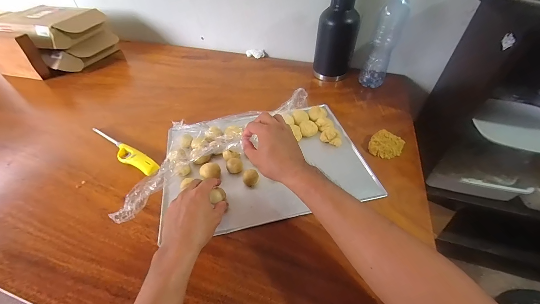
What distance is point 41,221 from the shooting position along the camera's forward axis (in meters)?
0.443

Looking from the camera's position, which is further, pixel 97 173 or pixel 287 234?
pixel 97 173

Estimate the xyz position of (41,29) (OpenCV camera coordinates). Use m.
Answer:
(-0.789, -0.422, 0.785)

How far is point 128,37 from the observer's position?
98.8 centimetres

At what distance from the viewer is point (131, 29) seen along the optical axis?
3.206ft

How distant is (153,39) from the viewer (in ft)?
3.393

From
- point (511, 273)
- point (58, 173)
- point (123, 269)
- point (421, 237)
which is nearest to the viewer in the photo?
point (123, 269)

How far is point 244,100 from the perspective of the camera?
75.0 centimetres

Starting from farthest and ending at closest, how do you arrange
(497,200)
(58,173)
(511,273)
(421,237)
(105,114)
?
(511,273) > (497,200) > (105,114) > (58,173) > (421,237)

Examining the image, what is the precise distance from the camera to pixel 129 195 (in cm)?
39.6

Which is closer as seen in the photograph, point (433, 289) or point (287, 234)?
point (433, 289)

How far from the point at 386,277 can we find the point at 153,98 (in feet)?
2.521

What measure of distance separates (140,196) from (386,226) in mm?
394

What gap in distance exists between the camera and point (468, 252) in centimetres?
102.5

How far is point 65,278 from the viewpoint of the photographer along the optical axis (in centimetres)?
37.4

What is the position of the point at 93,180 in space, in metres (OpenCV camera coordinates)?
(-0.399, 0.064, 0.514)

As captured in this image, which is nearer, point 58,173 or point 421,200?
point 421,200

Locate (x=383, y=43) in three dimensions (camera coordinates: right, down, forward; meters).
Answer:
(0.359, -0.344, 0.719)

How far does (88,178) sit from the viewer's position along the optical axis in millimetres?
517

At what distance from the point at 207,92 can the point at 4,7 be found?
6.608 feet

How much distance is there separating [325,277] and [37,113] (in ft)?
3.241

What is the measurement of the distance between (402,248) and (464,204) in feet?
2.603

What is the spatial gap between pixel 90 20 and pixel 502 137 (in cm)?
138.8
